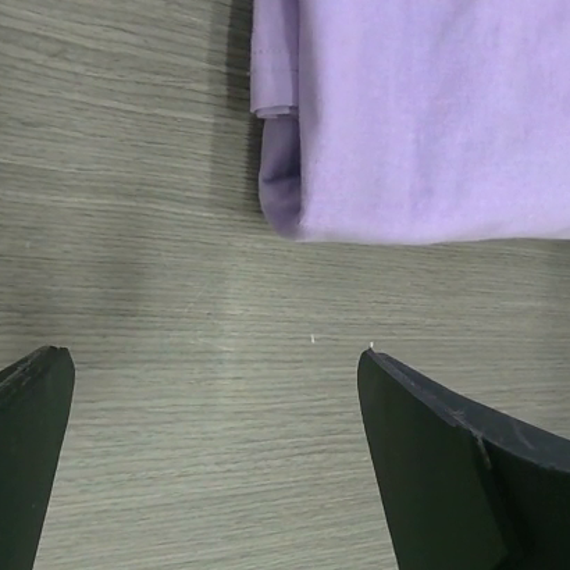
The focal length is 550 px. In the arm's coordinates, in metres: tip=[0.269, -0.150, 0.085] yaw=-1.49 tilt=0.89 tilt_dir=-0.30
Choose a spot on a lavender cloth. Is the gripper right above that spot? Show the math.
Lavender cloth: pixel (458, 98)
Spot straight below the gripper: (139, 330)
Error right in the image ~ 0.125 m
Error up in the image ~ 0.094 m
Image right, in the arm's axes = (cos(yaw), sin(yaw)) = (cos(-1.49), sin(-1.49)) = (0.081, -0.997)
Image up, in the arm's axes = (-sin(yaw), cos(yaw)) = (0.997, 0.081)
Move = error right * image right + error up * image up = 0.125 * (0.081, -0.997) + 0.094 * (0.997, 0.081) = (0.104, -0.117) m
New position = tip + move = (0.269, -0.150) + (0.104, -0.117) = (0.373, -0.267) m
Length of the move = sqrt(0.104**2 + (-0.117)**2) = 0.157 m
Lined up (within 0.02 m)? 0.157 >= 0.02, so no
